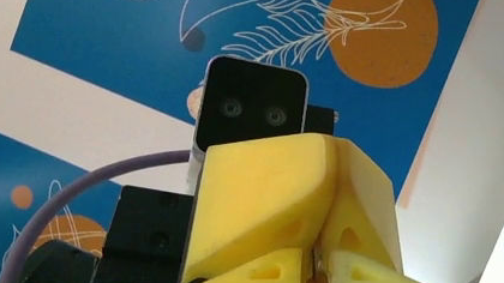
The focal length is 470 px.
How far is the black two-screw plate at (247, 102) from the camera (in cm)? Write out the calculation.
Actual size ~ 4.0 cm
Opposite edges: (202, 101), (303, 120)
Size in pixels = sqrt((303 - 202)**2 + (120 - 101)**2) = 103 px
Depth = focal length * actual size / size in pixels = 470 * 4.0 / 103 = 18.3 cm
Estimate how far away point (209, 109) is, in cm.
18.3
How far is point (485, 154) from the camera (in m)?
0.645
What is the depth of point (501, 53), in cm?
64.1
